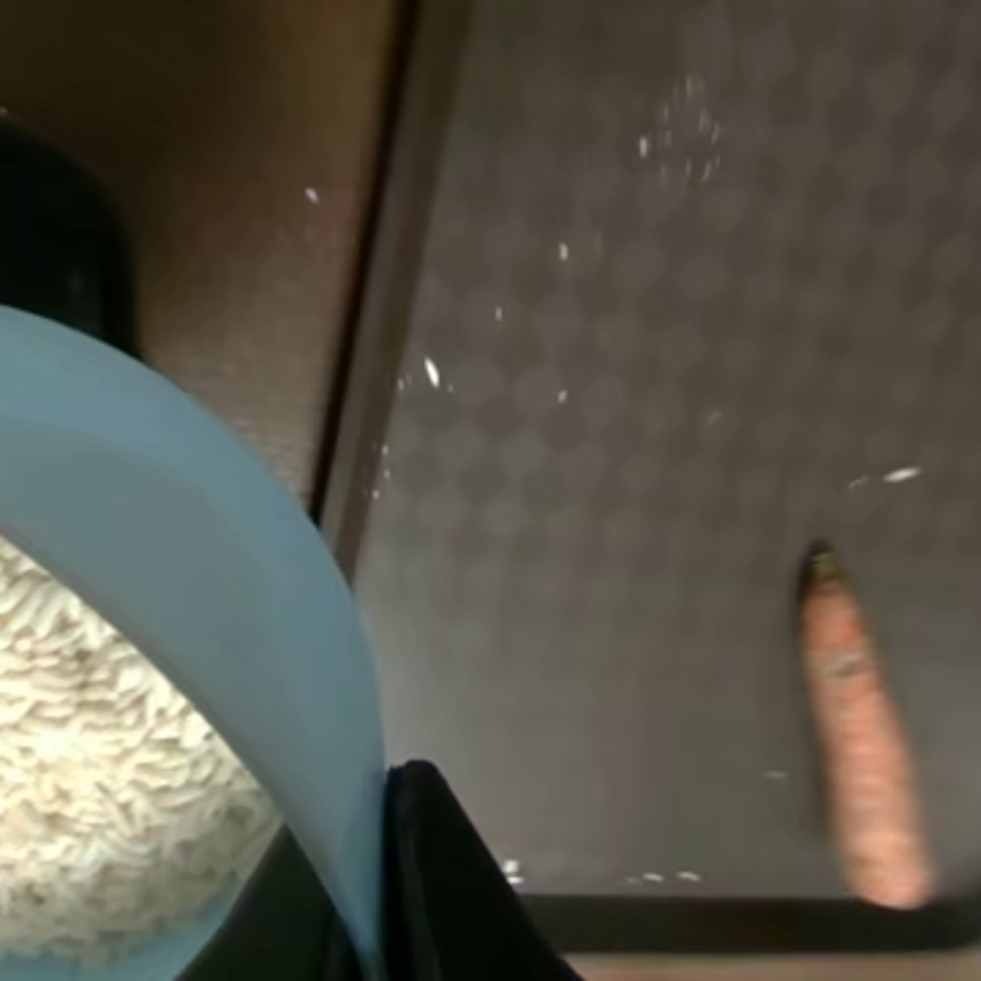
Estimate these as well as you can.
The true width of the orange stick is 0.9 in.
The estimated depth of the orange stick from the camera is 10.8 in.
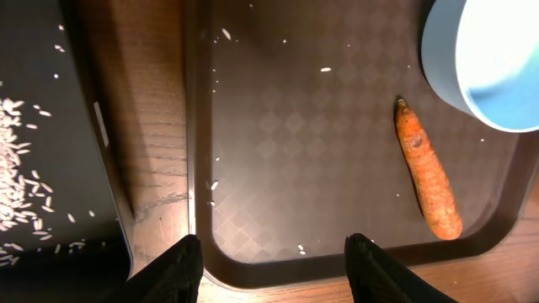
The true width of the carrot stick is 0.8 in.
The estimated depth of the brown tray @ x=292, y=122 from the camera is 7.4 in.
